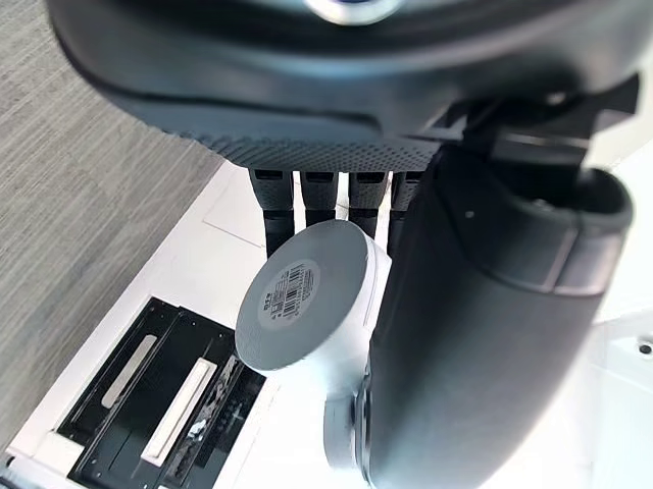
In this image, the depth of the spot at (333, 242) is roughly 119mm.
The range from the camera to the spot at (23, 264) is 883mm.
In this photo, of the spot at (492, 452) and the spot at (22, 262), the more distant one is the spot at (22, 262).
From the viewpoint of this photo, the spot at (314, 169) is 113mm away.
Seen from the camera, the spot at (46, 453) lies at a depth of 1071mm.
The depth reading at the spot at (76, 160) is 905mm.
